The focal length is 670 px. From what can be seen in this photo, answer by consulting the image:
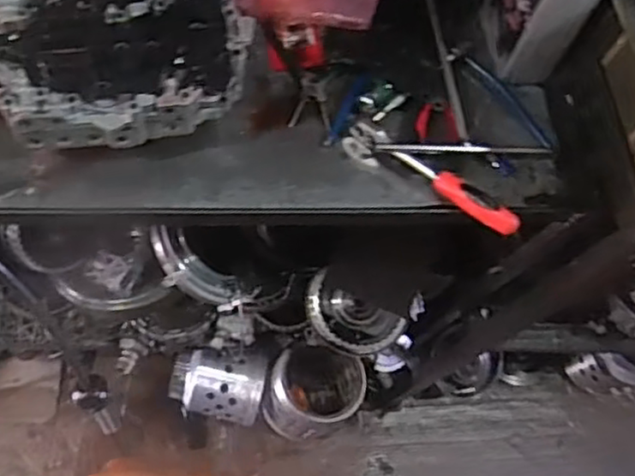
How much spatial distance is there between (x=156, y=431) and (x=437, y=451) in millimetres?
549

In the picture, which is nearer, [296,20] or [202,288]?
[296,20]

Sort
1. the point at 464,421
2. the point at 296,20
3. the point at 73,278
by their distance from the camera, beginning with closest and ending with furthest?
1. the point at 296,20
2. the point at 73,278
3. the point at 464,421

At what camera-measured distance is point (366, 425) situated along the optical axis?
54.56 inches

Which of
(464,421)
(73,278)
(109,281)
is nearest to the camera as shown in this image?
(109,281)

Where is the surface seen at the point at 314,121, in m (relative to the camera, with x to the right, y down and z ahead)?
(-0.004, -0.130, 0.742)

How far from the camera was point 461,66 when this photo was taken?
2.609ft

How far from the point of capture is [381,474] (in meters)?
1.352

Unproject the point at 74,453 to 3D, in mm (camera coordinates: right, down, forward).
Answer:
(-462, 408, 1265)

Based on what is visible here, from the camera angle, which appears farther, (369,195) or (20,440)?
(20,440)

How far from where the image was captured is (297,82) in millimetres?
761

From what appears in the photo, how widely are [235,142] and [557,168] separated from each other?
13.87 inches

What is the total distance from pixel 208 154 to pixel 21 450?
2.851 ft

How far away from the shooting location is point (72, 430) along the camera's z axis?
127.4 centimetres

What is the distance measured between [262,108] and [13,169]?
0.912 ft

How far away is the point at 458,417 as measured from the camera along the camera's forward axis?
4.661ft

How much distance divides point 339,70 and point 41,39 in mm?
335

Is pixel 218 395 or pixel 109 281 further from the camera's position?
pixel 218 395

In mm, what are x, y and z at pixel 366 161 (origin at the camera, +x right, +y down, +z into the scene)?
(52, -85, 736)

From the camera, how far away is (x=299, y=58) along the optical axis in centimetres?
77.8

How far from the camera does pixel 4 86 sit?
0.590 meters

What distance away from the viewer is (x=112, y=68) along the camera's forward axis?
0.603 m

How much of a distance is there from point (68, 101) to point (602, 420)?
1.240 meters
